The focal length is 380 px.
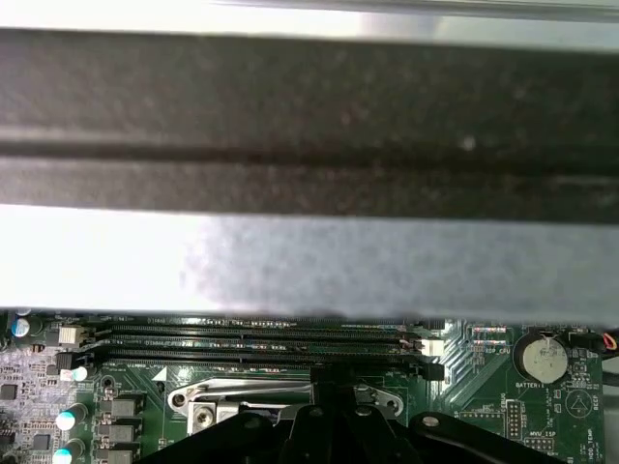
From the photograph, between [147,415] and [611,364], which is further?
[611,364]

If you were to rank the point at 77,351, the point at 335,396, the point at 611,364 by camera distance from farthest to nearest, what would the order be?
the point at 611,364 → the point at 77,351 → the point at 335,396

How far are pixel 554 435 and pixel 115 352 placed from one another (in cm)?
19.9

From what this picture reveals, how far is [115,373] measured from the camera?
0.17 meters

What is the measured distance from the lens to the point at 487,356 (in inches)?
6.75

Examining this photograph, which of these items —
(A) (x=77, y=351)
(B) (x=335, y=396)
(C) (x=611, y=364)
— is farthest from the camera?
(C) (x=611, y=364)

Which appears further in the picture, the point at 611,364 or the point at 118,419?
the point at 611,364

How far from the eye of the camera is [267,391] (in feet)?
0.55

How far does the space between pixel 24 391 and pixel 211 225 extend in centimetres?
16.8

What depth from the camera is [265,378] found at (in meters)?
0.17

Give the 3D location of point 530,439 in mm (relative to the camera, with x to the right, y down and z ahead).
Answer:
(99, 91, 169)

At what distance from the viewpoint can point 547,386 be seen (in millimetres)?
171

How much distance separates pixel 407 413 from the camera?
0.17m

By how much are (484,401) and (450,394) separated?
0.02 m

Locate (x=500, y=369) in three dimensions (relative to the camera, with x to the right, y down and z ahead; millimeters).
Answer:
(86, 60, 171)

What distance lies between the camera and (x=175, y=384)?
16.8 centimetres

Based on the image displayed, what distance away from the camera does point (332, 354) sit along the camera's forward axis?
0.554 ft

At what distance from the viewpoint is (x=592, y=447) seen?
0.17 m

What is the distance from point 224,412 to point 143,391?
39mm

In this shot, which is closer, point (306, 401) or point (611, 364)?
point (306, 401)

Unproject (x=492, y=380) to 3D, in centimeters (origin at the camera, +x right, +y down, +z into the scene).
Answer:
(8.2, 6.5, 17.1)
